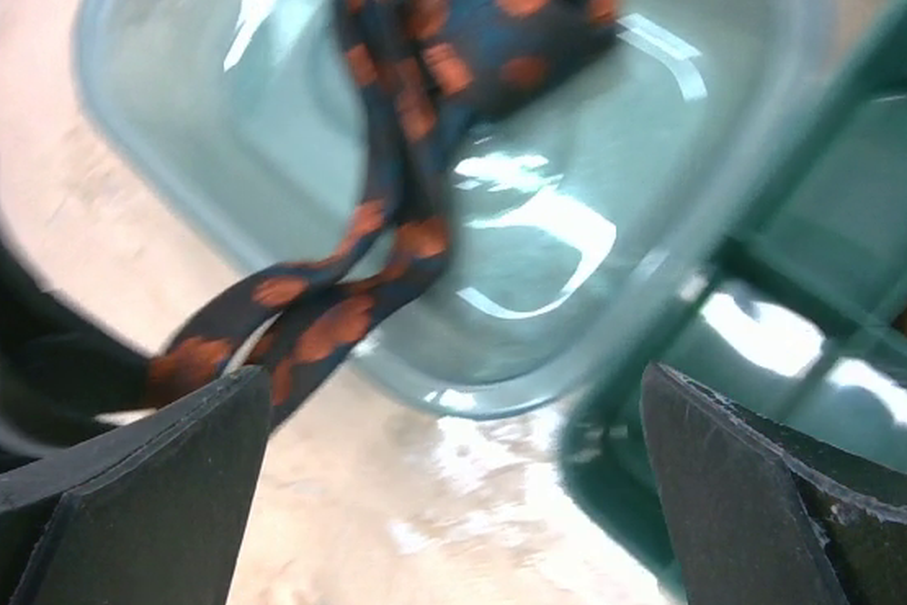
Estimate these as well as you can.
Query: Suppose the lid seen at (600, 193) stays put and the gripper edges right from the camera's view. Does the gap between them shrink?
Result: yes
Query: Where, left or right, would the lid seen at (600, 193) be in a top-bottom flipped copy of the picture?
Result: right
